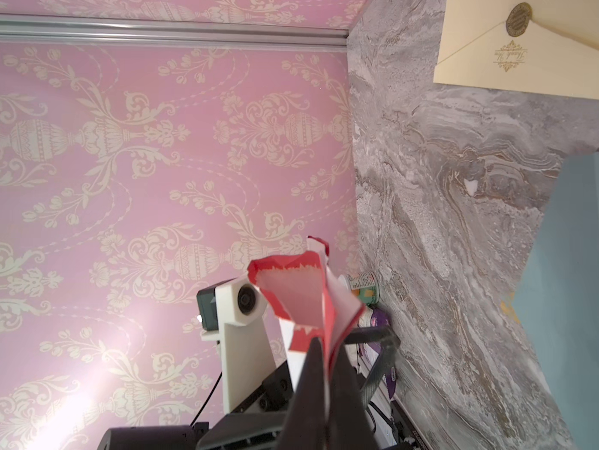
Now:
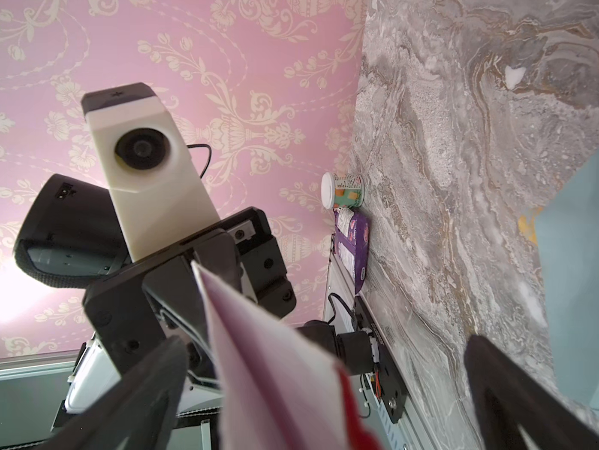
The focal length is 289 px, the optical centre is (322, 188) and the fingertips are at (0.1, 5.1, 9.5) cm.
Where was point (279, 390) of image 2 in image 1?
out of view
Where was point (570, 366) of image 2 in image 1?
[591, 437]
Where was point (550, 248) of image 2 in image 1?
[533, 327]
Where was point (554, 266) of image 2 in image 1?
[539, 342]
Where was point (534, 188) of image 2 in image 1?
[511, 272]
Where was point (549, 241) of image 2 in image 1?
[530, 320]
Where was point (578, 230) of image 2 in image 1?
[544, 308]
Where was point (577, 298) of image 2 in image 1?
[566, 367]
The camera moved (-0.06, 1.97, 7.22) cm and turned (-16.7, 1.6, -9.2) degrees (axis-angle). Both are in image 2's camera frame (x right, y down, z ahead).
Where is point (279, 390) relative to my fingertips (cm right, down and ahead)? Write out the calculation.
In image 1: out of view, so can't triangulate
Depth by eye ≈ 6.9 cm
Right of the camera ≈ -1.0 cm
Down from the camera ≈ 4.5 cm
From the fingertips = (right, down, depth) - fingertips = (-1.0, 4.5, 6.9) - (0.1, 5.1, 9.5) = (-1.1, -0.6, -2.6) cm
If I closed now, would that point be between the fingertips? maybe
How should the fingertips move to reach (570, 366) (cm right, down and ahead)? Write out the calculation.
In image 1: (591, 437)
Lens distortion: small, but non-square pixels can throw off triangulation
Depth by eye ≈ 20.8 cm
Right of the camera ≈ 17.9 cm
Down from the camera ≈ 12.0 cm
From the fingertips = (right, down, depth) - fingertips = (17.9, 12.0, 20.8) - (0.1, 5.1, 9.5) = (17.8, 6.9, 11.3) cm
If I closed now, would that point be between the fingertips? no
